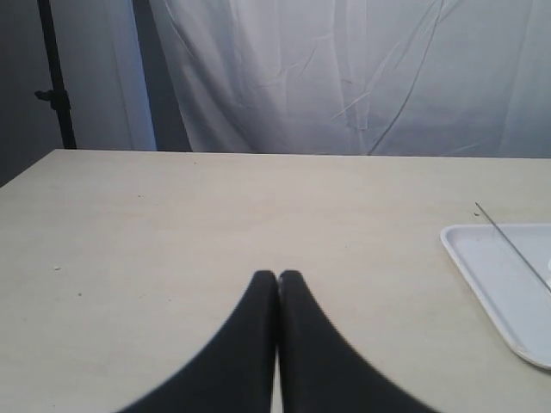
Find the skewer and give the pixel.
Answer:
(512, 245)

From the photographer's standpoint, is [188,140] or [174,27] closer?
[174,27]

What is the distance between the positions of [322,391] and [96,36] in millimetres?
953

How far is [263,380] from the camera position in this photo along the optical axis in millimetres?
67

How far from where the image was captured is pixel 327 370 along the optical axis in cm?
7.0

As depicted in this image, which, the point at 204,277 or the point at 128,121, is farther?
the point at 128,121

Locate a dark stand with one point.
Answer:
(54,77)

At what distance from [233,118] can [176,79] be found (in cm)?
14.8

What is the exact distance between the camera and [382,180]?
60.1 cm

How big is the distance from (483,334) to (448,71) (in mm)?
524

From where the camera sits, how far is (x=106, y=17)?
2.795 ft

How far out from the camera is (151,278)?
41.3 cm

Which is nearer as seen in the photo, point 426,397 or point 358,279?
point 426,397

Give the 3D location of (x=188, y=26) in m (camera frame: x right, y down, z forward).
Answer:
(-0.162, -0.303, 0.802)

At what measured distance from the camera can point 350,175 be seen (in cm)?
61.2

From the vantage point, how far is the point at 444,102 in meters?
0.768

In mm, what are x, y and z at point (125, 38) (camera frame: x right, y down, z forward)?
(-305, -305, 874)

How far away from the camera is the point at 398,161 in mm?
658

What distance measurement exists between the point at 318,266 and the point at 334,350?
1.173 feet
